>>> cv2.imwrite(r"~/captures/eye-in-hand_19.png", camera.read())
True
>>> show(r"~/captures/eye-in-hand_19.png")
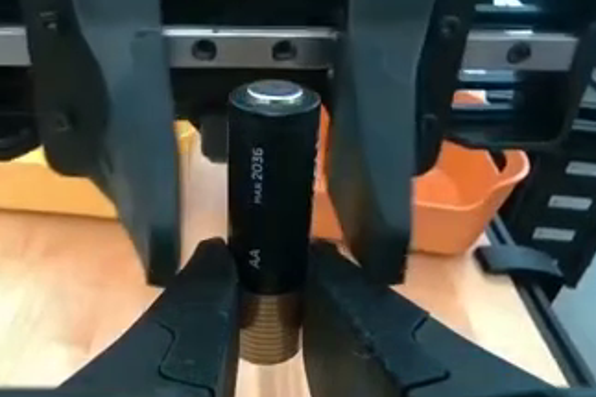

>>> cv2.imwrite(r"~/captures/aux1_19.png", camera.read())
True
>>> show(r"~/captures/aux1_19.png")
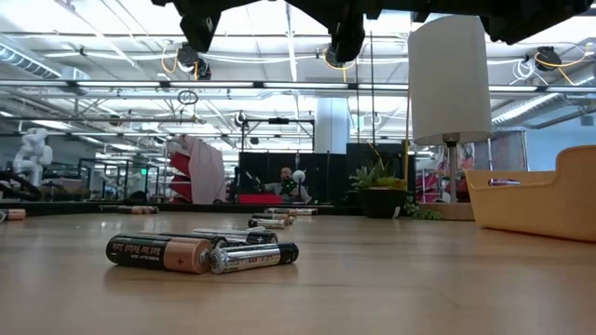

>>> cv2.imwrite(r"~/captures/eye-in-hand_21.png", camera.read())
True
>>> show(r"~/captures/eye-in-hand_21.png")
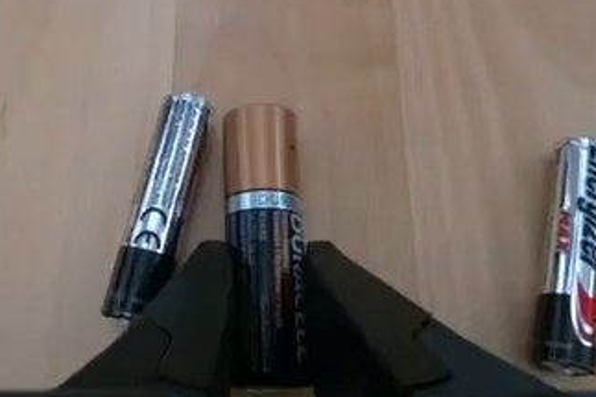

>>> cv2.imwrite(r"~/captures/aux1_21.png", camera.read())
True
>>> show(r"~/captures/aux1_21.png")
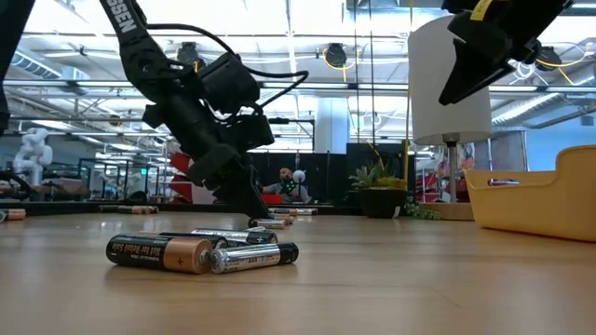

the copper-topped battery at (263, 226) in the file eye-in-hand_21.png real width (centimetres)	1.2
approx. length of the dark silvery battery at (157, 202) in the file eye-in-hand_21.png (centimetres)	3.9
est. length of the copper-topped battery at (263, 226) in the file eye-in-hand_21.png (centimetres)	4.5
